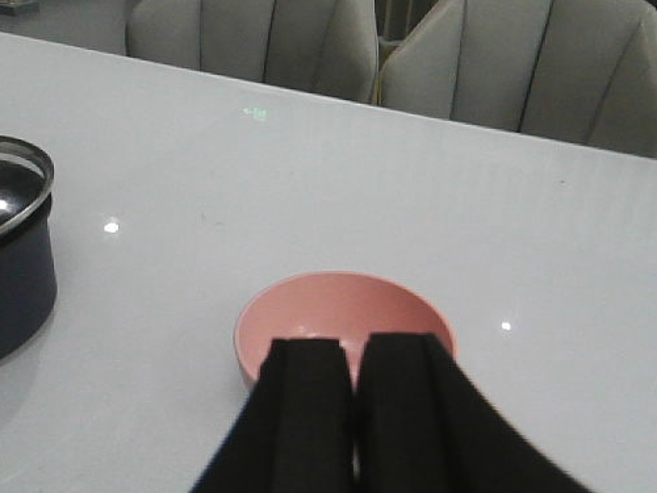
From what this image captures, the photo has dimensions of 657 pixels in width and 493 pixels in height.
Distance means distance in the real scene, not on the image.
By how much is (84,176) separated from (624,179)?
0.610 metres

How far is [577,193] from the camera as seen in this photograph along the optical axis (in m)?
0.721

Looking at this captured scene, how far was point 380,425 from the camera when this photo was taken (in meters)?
0.091

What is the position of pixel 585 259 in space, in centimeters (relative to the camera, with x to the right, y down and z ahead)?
(24.0, 1.2, 60.5)

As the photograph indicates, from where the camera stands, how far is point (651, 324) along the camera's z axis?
20.77 inches

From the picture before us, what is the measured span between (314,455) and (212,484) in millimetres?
13

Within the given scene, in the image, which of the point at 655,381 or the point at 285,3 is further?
the point at 285,3

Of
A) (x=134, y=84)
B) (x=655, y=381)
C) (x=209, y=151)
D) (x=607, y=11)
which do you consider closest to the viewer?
(x=655, y=381)

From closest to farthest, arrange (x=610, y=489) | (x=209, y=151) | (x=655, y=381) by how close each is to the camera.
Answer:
(x=610, y=489) < (x=655, y=381) < (x=209, y=151)

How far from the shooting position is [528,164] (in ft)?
2.554

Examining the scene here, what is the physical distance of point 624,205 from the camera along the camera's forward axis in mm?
704

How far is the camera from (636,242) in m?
0.638

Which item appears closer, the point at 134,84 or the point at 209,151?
the point at 209,151

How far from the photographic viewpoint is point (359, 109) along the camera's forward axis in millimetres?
898

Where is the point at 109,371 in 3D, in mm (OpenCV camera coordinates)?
(-145, 82, 439)

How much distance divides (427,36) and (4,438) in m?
0.918

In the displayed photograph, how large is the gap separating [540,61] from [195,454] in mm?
947

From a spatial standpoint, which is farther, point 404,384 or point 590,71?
point 590,71

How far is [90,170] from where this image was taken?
68.5 cm

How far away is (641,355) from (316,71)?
847 mm

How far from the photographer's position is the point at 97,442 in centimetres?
39.0

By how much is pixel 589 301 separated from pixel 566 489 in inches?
20.22

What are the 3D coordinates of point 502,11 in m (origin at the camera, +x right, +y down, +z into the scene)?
(0.300, -0.405, 1.093)
